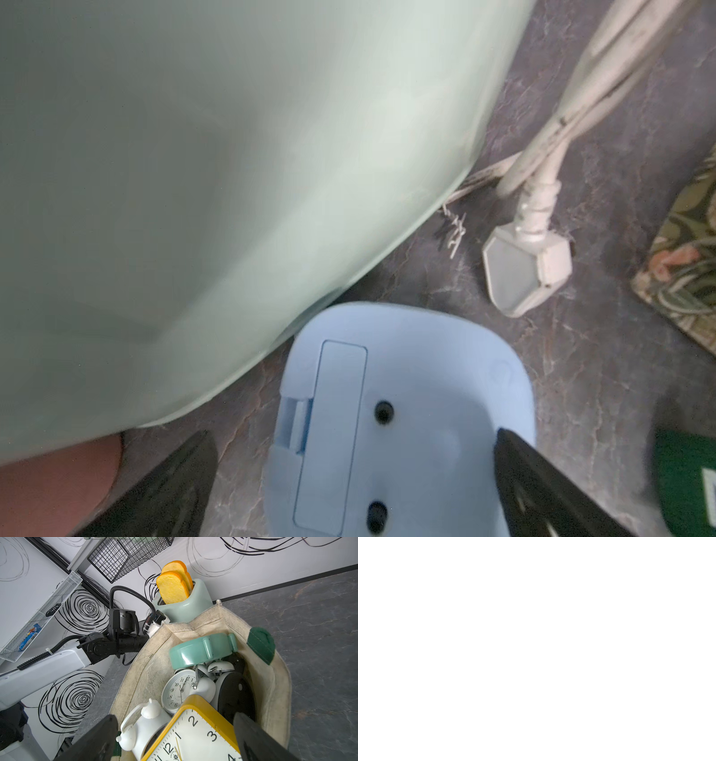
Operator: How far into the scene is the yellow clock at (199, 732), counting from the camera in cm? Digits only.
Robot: 15.5
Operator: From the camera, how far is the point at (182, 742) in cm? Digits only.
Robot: 16.0
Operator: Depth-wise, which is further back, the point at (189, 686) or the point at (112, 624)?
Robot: point at (112, 624)
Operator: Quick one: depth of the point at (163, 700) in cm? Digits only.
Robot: 28.3
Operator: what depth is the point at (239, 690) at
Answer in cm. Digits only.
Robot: 22.4
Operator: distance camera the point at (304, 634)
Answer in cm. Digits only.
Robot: 31.9
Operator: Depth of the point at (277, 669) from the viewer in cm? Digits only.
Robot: 14.2
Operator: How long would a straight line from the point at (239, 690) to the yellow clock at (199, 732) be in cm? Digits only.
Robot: 11.2
